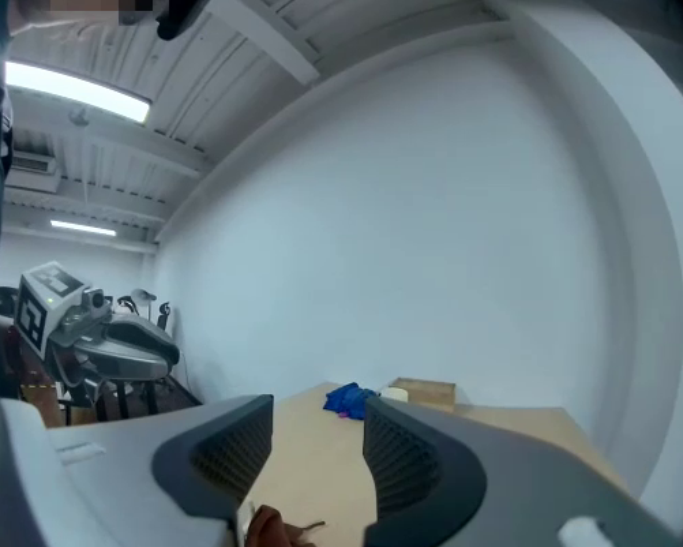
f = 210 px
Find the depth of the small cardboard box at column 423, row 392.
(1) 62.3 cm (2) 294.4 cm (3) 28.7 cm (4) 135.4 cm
1

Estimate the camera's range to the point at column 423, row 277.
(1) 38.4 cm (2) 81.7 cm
2

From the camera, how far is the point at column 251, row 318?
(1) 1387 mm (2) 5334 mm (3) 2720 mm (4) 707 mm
1

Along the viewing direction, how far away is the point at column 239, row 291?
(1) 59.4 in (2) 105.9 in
1

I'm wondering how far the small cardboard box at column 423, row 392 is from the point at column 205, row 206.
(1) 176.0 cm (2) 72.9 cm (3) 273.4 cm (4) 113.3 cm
3

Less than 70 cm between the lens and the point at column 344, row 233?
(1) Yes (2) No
2

